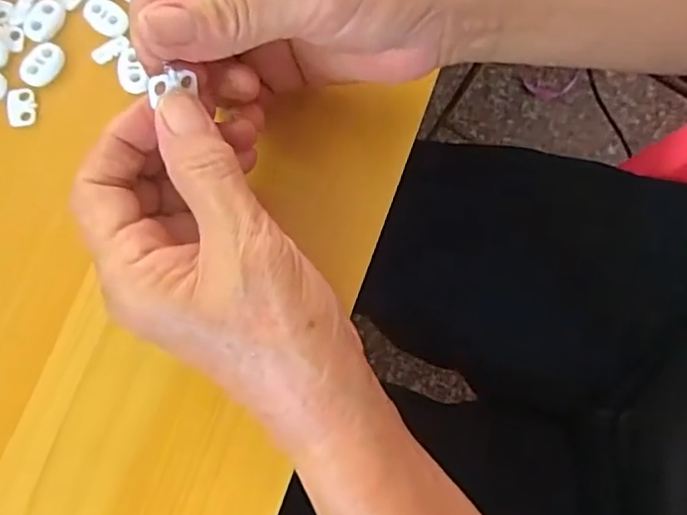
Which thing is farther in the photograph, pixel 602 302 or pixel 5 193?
pixel 602 302

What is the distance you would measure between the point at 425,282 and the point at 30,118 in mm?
273

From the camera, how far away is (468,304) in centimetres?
42.4

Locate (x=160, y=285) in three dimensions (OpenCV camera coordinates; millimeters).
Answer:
(-59, 9, 190)

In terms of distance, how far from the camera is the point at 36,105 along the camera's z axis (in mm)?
270

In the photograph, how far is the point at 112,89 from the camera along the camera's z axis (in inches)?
10.85

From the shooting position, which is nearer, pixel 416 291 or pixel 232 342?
pixel 232 342

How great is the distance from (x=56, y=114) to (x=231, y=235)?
0.469ft

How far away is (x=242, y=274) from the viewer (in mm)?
187

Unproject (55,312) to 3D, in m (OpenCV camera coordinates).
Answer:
(-0.128, 0.025, 0.257)

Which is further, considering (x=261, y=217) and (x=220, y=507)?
(x=220, y=507)

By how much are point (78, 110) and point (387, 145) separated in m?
0.15

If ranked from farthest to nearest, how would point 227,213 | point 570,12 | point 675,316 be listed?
point 675,316 → point 570,12 → point 227,213

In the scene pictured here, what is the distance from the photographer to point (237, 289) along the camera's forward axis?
188mm

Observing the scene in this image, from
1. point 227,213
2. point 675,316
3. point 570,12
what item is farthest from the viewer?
point 675,316

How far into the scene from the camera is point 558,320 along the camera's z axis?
0.41 meters

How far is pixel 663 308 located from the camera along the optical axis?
390 millimetres

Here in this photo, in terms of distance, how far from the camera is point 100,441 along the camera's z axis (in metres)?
0.24

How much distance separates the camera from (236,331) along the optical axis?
0.19 meters

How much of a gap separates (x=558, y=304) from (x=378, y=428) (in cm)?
24.5

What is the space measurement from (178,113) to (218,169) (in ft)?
0.09

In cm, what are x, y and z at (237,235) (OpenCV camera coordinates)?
(-3.4, -0.7, 18.9)

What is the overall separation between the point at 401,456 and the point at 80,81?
22.1 centimetres
